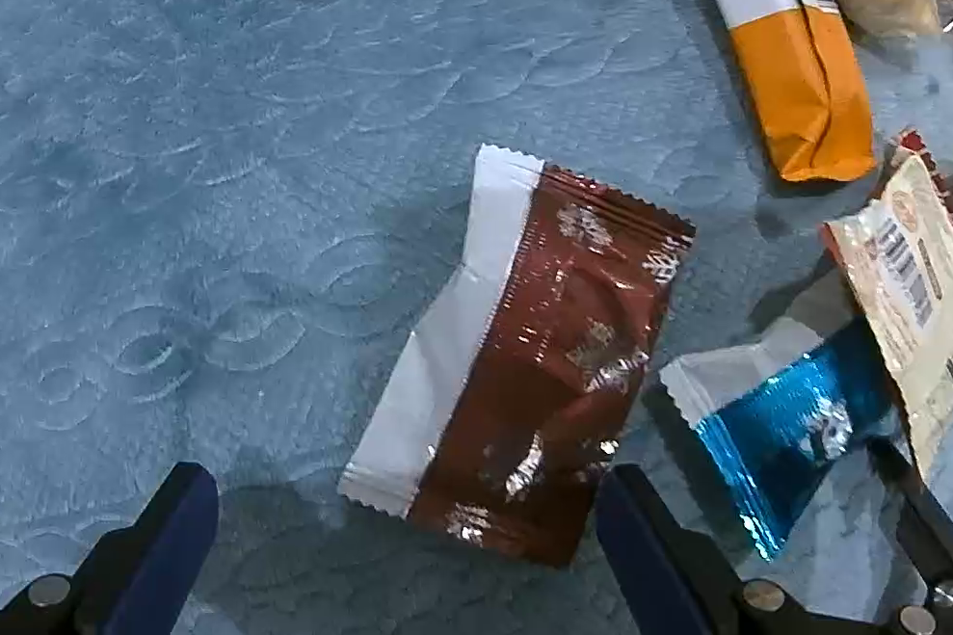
lens-to-shiny blue packet at (780, 406) distance	102 millimetres.
straight-line distance the brown foil packet at (490, 436) to the shiny blue packet at (780, 406)	61 millimetres.
estimated width of the brown foil packet at (490, 436)	45 millimetres.
the brown foil packet at (490, 436) long side	76 millimetres.
